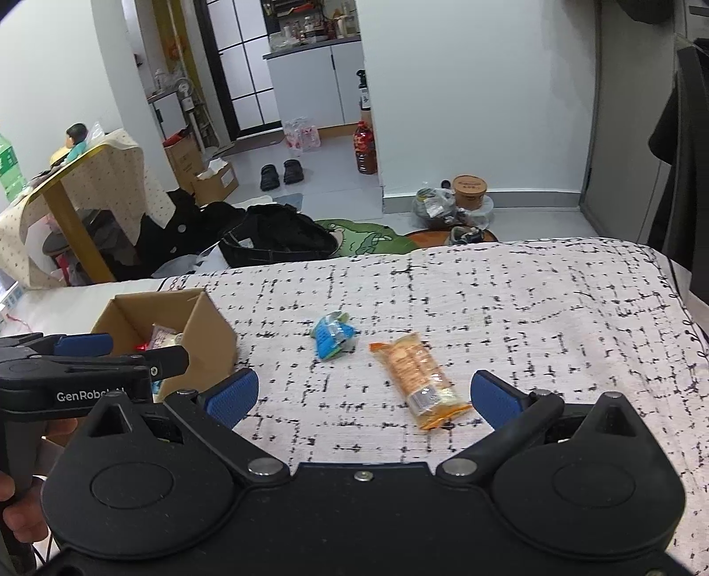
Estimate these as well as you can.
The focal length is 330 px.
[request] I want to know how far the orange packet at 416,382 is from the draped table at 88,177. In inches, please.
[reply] roughly 51.7 inches
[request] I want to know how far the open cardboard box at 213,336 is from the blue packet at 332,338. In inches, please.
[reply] roughly 4.8 inches
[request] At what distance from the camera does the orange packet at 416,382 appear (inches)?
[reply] roughly 10.9 inches
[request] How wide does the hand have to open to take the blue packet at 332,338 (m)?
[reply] roughly 0.043 metres
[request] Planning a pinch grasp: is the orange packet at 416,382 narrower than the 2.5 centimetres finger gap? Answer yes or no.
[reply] no
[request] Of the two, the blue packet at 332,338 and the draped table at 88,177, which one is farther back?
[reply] the draped table
